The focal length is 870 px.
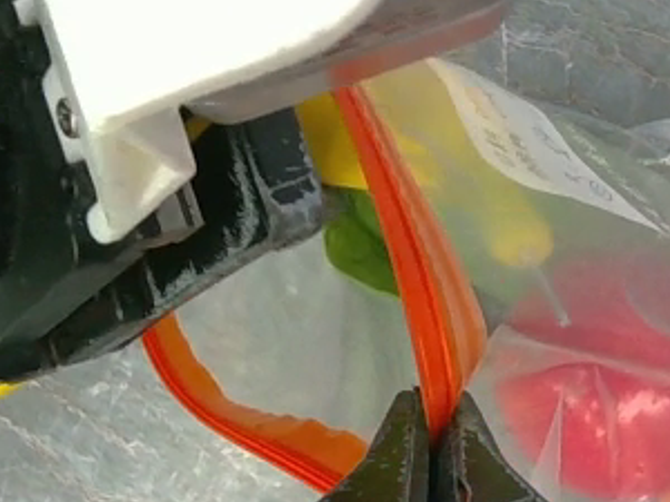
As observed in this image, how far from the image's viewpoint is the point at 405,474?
0.10m

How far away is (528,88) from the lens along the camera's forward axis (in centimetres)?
37.5

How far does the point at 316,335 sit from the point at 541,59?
156mm

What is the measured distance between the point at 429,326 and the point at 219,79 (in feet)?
0.21

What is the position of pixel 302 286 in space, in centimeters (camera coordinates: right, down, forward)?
(-1.3, 1.6, 39.6)

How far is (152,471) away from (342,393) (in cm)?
9.8

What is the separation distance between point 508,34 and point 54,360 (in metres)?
0.26

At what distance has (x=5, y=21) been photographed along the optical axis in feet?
0.43

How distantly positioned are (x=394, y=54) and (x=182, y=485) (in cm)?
33.9

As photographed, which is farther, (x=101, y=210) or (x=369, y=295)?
(x=369, y=295)

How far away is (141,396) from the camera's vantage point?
0.41 meters

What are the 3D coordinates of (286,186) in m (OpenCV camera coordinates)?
(-0.007, -0.009, 0.129)

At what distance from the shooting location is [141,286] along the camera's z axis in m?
0.16

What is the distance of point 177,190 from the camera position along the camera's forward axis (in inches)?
4.89

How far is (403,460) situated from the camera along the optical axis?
0.11 meters

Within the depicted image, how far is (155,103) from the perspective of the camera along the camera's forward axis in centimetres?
8.7

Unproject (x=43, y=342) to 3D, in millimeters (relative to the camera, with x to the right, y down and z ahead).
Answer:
(-58, 19, 184)

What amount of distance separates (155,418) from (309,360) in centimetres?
7.9

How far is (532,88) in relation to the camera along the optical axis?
1.229 feet
